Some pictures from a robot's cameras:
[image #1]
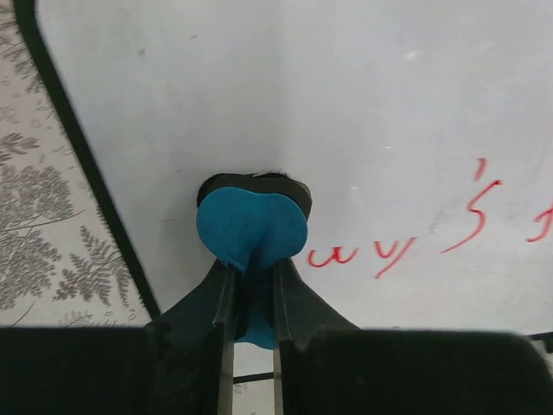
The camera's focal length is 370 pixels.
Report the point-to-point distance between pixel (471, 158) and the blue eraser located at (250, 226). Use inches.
3.6 inches.

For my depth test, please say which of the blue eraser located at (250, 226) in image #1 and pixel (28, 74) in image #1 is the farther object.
Pixel (28, 74) in image #1.

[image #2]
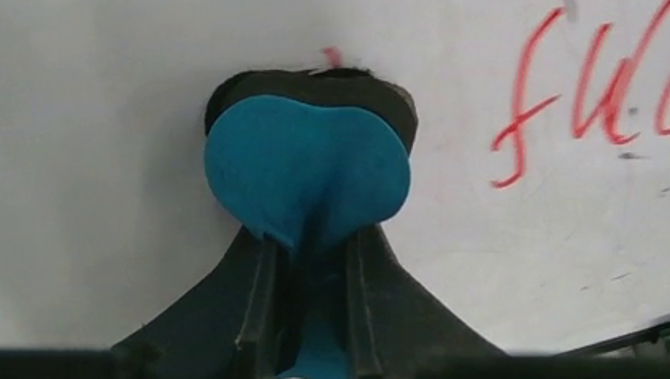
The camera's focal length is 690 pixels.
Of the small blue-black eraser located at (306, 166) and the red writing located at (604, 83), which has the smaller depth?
The small blue-black eraser.

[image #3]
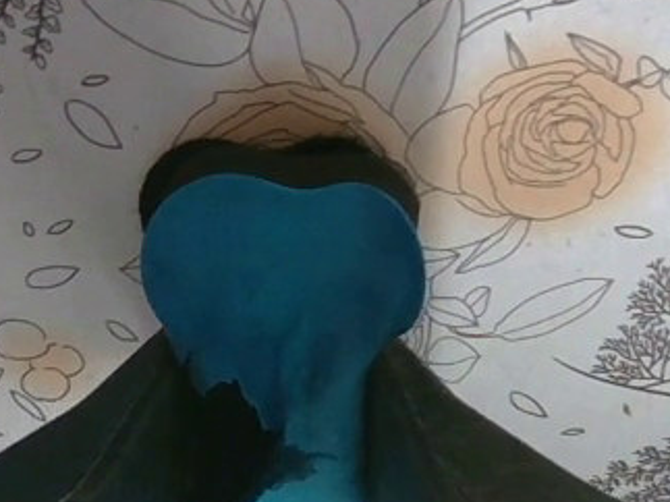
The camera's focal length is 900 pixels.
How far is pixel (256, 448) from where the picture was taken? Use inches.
5.2 inches.

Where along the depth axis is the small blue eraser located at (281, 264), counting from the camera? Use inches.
4.6 inches.

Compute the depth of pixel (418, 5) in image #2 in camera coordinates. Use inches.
5.2 inches.

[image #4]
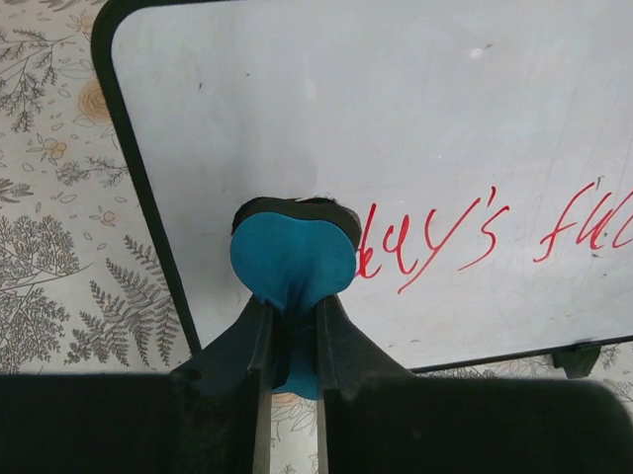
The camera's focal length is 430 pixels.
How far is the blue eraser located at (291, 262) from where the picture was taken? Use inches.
4.6 inches.

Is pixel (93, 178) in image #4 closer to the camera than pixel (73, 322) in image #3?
No.

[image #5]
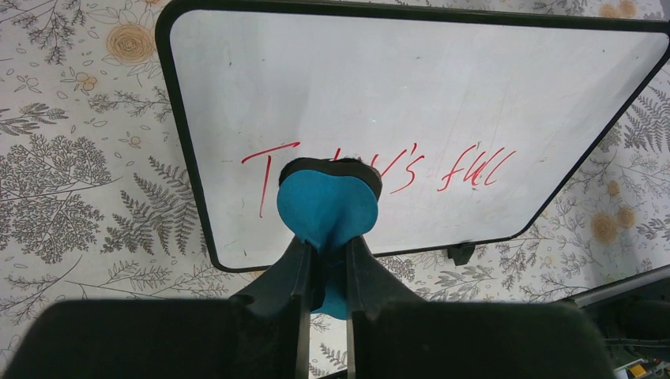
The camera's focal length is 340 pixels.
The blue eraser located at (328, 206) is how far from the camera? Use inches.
4.6 inches.

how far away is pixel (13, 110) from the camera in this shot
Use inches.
11.0 inches.

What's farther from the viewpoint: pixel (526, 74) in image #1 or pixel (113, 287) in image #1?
Pixel (113, 287) in image #1.

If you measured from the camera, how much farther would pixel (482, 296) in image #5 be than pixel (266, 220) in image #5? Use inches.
4.6 inches.

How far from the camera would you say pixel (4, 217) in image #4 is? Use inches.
11.1 inches.

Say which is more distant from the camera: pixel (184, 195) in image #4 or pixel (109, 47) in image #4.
Pixel (184, 195) in image #4.

